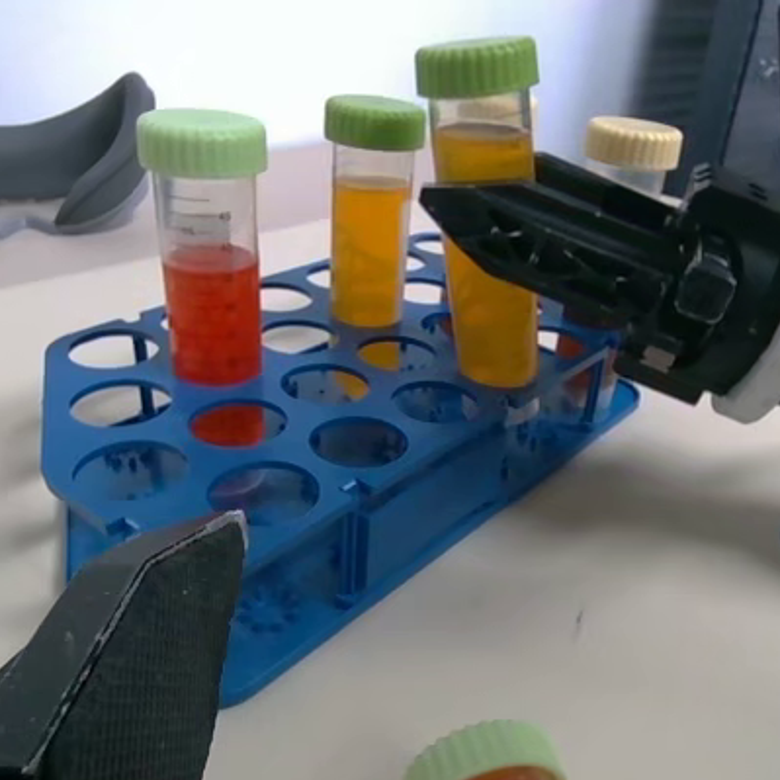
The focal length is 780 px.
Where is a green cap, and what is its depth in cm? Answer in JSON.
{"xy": [182, 141], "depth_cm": 19.7}
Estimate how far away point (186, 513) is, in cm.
18.3
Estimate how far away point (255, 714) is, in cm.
19.0
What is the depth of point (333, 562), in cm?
21.3
